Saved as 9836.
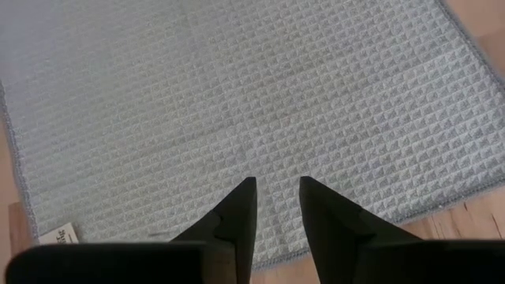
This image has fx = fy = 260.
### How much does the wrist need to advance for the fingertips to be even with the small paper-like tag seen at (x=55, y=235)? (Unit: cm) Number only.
5.8

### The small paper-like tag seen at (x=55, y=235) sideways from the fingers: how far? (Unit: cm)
left by 16.1

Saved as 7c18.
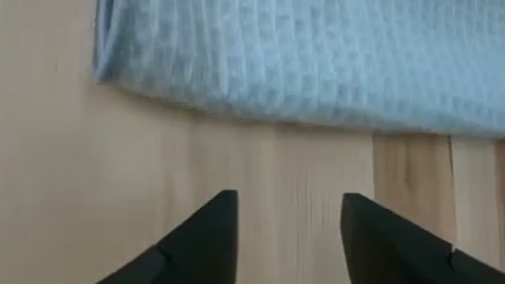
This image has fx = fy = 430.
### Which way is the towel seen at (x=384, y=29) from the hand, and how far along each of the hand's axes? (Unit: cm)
right by 4.1, then up by 4.1, then forward by 7.8

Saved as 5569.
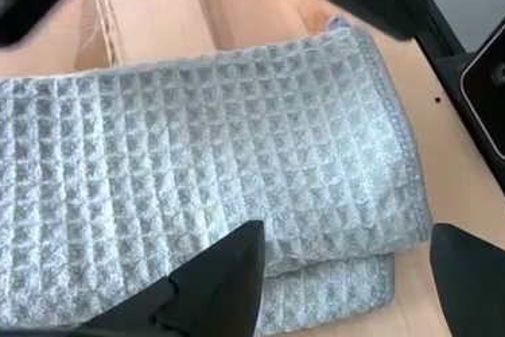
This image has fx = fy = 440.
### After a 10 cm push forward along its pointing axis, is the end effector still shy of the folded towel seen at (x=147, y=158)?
nope

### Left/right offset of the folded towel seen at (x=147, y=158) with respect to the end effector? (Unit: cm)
left by 7.0

